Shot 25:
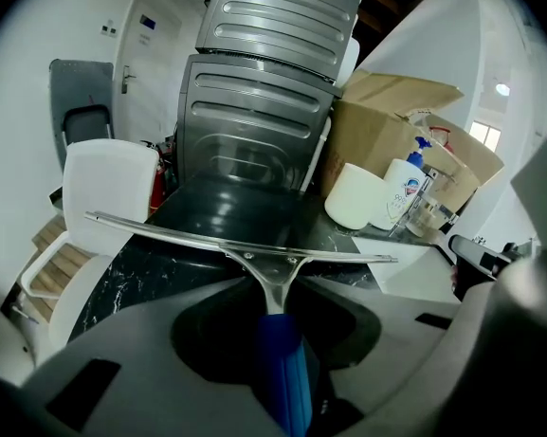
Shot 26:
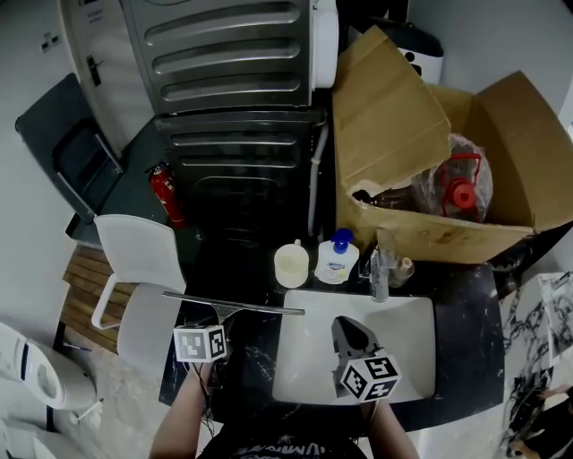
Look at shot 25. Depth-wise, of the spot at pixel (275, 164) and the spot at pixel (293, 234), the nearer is the spot at pixel (293, 234).
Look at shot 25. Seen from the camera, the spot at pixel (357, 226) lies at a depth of 9 inches.
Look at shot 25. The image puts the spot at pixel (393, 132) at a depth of 10 inches.
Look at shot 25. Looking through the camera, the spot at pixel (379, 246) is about 9 inches away.
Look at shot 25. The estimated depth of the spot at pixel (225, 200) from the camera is 8 inches.
